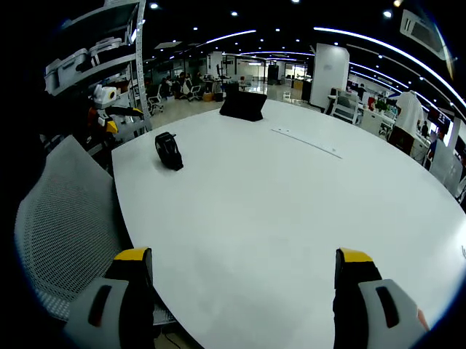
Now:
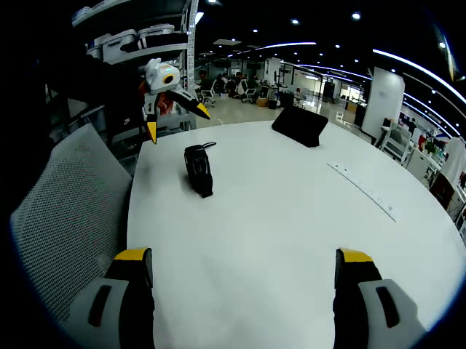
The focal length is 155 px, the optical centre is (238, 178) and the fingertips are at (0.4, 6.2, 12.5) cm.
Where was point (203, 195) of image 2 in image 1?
[176, 168]
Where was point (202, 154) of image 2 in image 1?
[170, 137]
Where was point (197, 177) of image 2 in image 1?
[169, 156]
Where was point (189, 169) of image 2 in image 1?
[161, 152]
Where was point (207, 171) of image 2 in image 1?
[176, 151]
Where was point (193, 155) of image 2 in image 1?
[163, 139]
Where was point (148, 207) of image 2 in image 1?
[134, 197]
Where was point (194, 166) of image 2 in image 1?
[165, 147]
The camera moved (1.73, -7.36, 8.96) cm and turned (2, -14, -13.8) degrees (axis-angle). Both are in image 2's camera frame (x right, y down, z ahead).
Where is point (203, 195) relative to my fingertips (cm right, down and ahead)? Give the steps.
In image 1: (176, 168)
Lens distortion: too large to triangulate
Estimated depth ≈ 32.1 cm
Right of the camera ≈ -7.6 cm
Down from the camera ≈ 3.6 cm
Offset = (right, down, depth) - fingertips = (-7.6, 3.6, 32.1) - (0.4, 6.2, 12.5) = (-8.0, -2.6, 19.6) cm
Between the fingers? no
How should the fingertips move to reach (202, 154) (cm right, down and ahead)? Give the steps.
In image 1: (170, 137)
Lens distortion: too large to triangulate
Estimated depth ≈ 31.0 cm
Right of the camera ≈ -7.6 cm
Down from the camera ≈ -5.0 cm
Offset = (right, down, depth) - fingertips = (-7.6, -5.0, 31.0) - (0.4, 6.2, 12.5) = (-8.0, -11.2, 18.5) cm
Between the fingers? no
